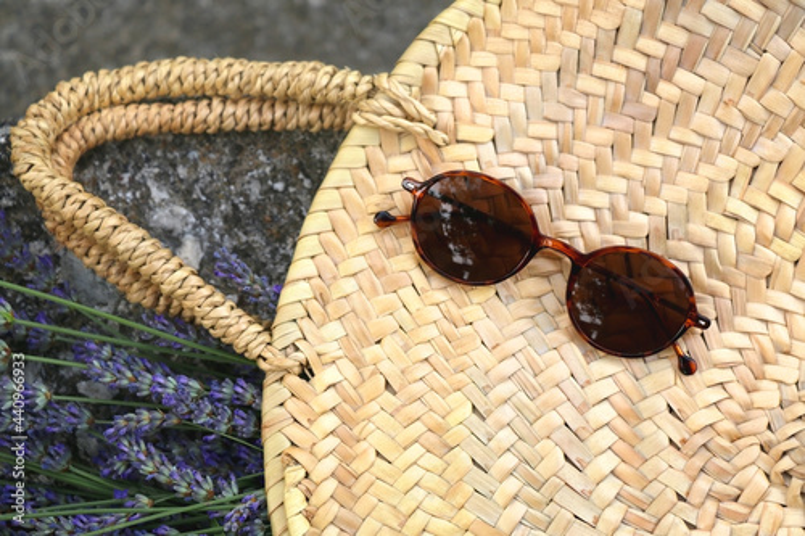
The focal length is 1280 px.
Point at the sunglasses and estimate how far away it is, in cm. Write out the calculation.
Pixel: (511, 239)
Opposite edges: (404, 187), (704, 329)
Size in pixels = √((704 − 404)² + (329 − 187)²) = 332 px
Actual size ≈ 13.7 cm
Distance from the camera = focal length × actual size ÷ size in pixels = 1280 × 13.7 ÷ 332 = 52.8 cm
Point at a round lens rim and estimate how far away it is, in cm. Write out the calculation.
Pixel: (656, 256)
Opposite edges: (567, 282), (697, 317)
Size in pixels = √((697 − 567)² + (317 − 282)²) = 135 px
Actual size ≈ 5.5 cm
Distance from the camera = focal length × actual size ÷ size in pixels = 1280 × 5.5 ÷ 135 = 52.1 cm
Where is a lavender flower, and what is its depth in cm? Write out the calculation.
Pixel: (165, 470)
Opposite edges: (118, 445), (214, 496)
Size in pixels = √((214 − 118)² + (496 − 445)²) = 109 px
Actual size ≈ 4.6 cm
Distance from the camera = focal length × actual size ÷ size in pixels = 1280 × 4.6 ÷ 109 = 54.0 cm
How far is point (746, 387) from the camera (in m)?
0.530
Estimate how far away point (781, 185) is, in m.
0.527
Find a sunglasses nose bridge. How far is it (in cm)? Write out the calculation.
Pixel: (559, 248)
Opposite edges: (536, 237), (583, 259)
Size in pixels = √((583 − 536)² + (259 − 237)²) = 52 px
Actual size ≈ 2.1 cm
Distance from the camera = focal length × actual size ÷ size in pixels = 1280 × 2.1 ÷ 52 = 51.7 cm
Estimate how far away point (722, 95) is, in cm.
52.6
